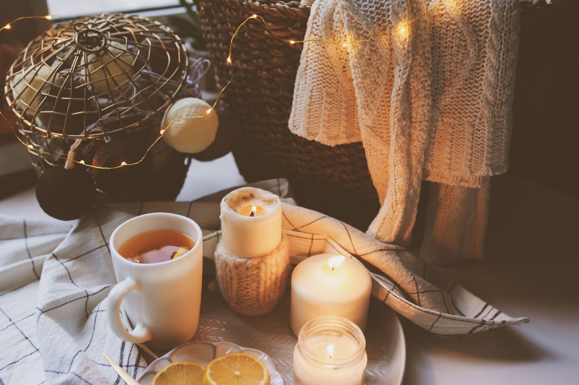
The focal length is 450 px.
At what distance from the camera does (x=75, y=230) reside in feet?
2.03

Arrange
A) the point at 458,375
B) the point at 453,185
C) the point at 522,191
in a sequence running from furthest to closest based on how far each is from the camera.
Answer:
the point at 522,191
the point at 453,185
the point at 458,375

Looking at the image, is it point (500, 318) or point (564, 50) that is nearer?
point (500, 318)

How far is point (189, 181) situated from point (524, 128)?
1.96 feet

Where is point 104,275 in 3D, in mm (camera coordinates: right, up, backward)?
(-248, -111, -599)

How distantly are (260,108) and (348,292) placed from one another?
0.31 meters

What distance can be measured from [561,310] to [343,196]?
332 mm

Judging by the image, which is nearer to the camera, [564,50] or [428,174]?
[428,174]

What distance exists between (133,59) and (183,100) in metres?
0.10

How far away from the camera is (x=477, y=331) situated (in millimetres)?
526

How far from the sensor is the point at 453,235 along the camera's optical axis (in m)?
0.64

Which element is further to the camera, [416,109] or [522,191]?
[522,191]

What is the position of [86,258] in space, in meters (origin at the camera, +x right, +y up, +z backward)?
(-0.27, -0.09, -0.60)

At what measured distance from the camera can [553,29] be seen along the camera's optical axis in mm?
549

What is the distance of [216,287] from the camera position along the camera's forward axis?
23.5 inches

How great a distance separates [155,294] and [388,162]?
33 centimetres

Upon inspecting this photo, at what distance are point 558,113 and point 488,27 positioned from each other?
318mm

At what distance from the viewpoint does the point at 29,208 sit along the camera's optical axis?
78cm

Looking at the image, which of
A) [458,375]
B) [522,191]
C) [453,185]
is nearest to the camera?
[458,375]

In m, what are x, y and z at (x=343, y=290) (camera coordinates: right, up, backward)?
(0.06, -0.11, -0.51)

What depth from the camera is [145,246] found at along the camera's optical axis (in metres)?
0.51

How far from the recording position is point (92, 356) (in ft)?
1.61

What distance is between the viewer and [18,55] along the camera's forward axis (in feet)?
2.28
